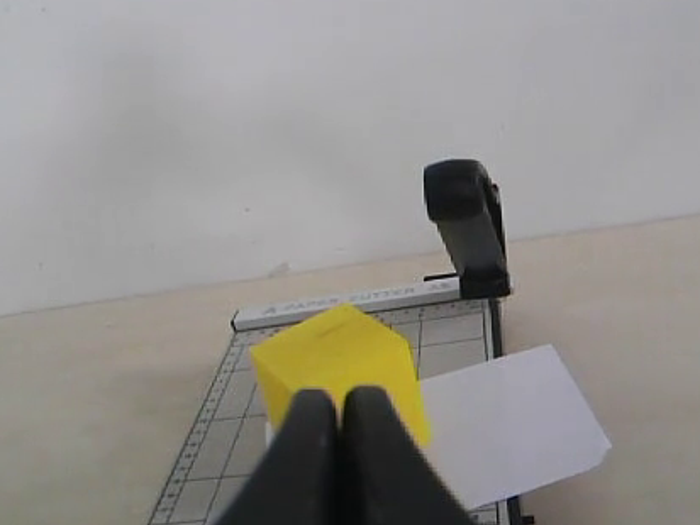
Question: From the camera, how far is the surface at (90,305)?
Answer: I'd estimate 788 mm.

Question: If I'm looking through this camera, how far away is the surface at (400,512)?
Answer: Its depth is about 85 mm.

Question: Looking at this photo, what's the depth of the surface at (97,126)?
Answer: Maybe 693 mm.

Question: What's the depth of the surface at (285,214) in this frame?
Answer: 711 mm or so.

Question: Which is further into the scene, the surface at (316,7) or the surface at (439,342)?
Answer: The surface at (316,7) sits farther back.

